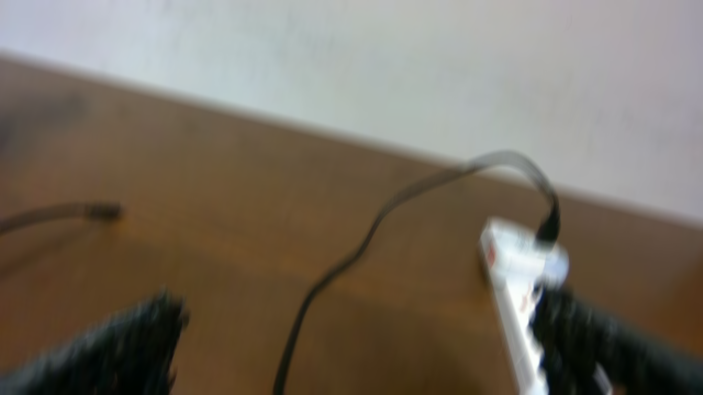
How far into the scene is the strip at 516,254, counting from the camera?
Somewhere near 321 mm.
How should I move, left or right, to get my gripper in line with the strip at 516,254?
Pretty sure it's right.
